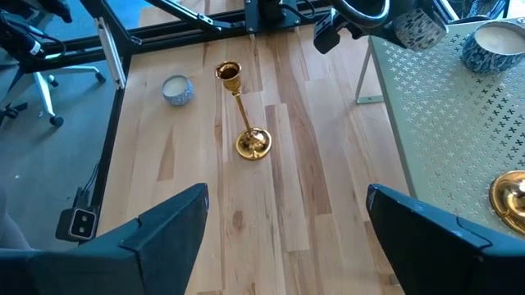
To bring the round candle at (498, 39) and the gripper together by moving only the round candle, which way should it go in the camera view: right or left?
Left
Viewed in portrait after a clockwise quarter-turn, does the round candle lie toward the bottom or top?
Bottom
